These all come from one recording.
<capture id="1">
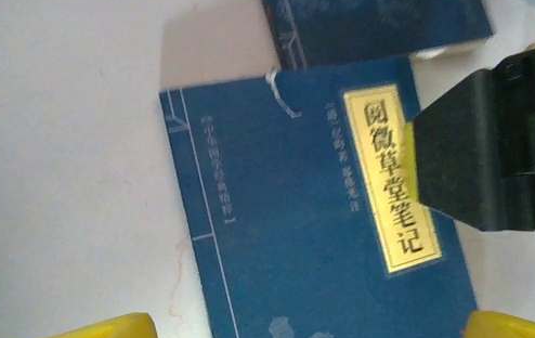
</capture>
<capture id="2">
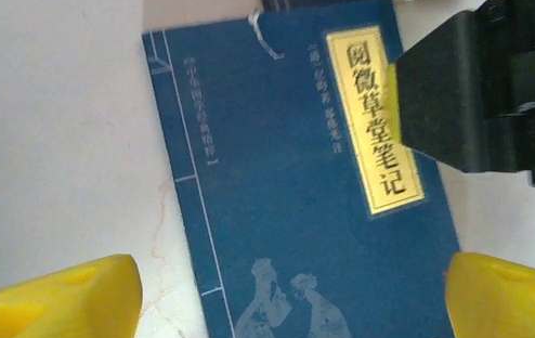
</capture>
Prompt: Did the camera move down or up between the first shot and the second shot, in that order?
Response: down

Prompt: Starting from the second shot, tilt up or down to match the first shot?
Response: up

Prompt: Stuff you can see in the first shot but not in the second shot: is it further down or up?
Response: up

